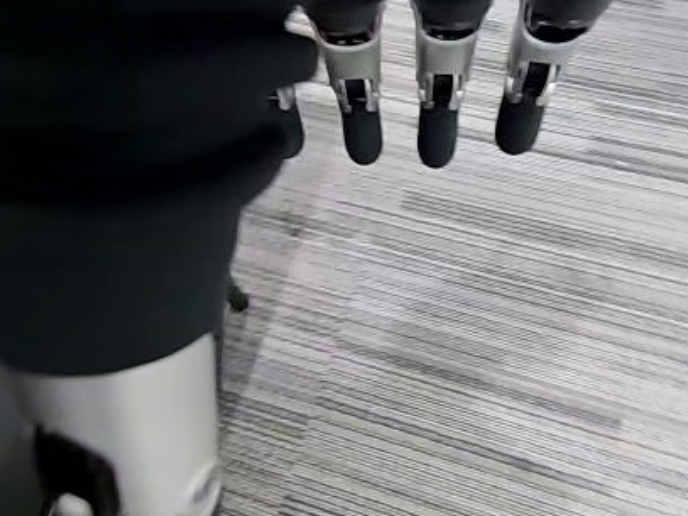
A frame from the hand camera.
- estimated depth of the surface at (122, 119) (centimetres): 6
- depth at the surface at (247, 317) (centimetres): 65
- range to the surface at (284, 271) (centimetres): 67
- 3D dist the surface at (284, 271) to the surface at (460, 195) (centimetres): 24
